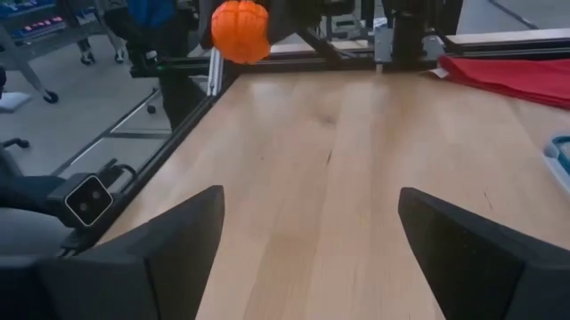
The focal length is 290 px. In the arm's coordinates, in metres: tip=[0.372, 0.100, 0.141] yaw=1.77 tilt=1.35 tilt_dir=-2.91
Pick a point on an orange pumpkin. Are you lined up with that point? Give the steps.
Orange pumpkin: pixel (242, 44)
Spot straight below the gripper: below the image
Offset right in the image ≈ -0.041 m
Offset up in the image ≈ 0.158 m
Image right, in the arm's axes = (cos(yaw), sin(yaw)) = (cos(1.77), sin(1.77)) = (-0.198, 0.980)
Image up, in the arm's axes = (-sin(yaw), cos(yaw)) = (-0.980, -0.198)
Move = offset right · image right + offset up · image up = -0.041 · (-0.198, 0.980) + 0.158 · (-0.980, -0.198) = (-0.147, -0.071) m
Target = tip + move = (0.372, 0.100) + (-0.147, -0.071) = (0.225, 0.029) m
Distance to move = √((-0.147)² + (-0.071)²) = 0.163 m
Lined up (within 0.02 m)? 0.163 ≥ 0.02, so no
